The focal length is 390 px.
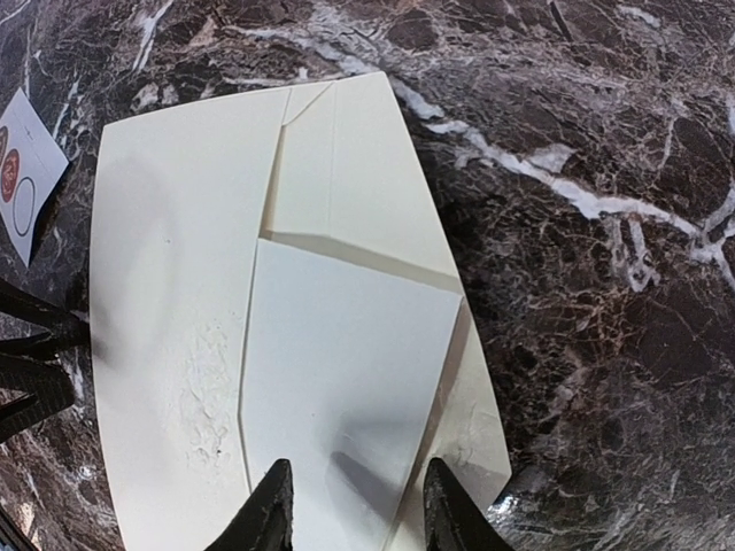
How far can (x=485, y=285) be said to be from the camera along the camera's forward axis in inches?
4.15

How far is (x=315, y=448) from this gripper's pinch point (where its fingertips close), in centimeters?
2.1

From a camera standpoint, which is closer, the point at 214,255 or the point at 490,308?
the point at 490,308

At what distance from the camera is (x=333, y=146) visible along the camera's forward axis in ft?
0.375

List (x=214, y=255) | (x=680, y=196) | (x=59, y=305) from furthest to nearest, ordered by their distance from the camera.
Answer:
(x=59, y=305)
(x=214, y=255)
(x=680, y=196)

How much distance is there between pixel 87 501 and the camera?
0.156 meters

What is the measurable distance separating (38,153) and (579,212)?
24.9 centimetres

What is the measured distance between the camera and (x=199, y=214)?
0.419ft

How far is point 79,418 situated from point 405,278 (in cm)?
17.2

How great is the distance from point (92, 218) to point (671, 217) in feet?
0.713

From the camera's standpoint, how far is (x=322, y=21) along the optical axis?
0.386ft

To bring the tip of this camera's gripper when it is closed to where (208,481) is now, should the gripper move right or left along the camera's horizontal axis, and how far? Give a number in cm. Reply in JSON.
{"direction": "left", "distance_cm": 5.6}

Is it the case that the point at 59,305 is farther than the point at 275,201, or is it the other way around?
the point at 59,305

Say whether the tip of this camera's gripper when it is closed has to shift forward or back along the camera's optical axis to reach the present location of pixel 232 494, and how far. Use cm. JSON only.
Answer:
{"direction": "forward", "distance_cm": 3.1}

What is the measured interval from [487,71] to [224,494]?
170 millimetres

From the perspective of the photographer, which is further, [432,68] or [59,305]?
[59,305]

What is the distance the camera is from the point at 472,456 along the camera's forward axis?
100mm

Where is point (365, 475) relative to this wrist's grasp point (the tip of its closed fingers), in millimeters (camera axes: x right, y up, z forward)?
(2, -6, 12)

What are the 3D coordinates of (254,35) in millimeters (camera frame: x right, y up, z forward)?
(-38, 90, 125)

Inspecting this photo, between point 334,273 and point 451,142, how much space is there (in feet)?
0.166

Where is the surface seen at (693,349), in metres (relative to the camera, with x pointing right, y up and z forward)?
(0.102, -0.022, 0.087)

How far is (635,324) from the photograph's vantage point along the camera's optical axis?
93 mm

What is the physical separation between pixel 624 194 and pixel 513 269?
0.041 m

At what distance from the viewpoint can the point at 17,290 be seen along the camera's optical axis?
12.6 centimetres

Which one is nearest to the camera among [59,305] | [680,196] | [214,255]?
[680,196]

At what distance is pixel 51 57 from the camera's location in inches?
6.50

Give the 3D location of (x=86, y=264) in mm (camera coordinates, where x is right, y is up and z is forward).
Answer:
(-121, 5, 148)
